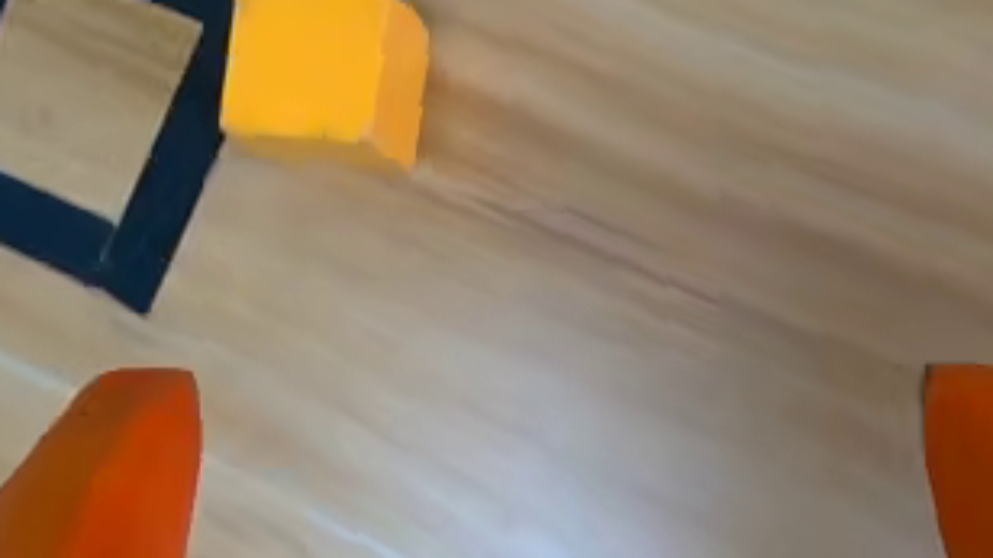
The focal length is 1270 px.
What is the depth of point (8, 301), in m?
0.37
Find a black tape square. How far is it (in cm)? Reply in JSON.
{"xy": [120, 256], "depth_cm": 36.2}
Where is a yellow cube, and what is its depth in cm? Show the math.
Pixel: (324, 56)
Edge pixels: (230, 61), (422, 80)
Span in the image = sqrt((422 - 230)^2 + (80 - 61)^2) = 193 px
Real span: about 4.9 cm
Distance = focal length * real span / span in the image = 1270 * 4.9 / 193 = 32.2 cm
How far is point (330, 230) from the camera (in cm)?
34.9
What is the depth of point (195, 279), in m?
0.36
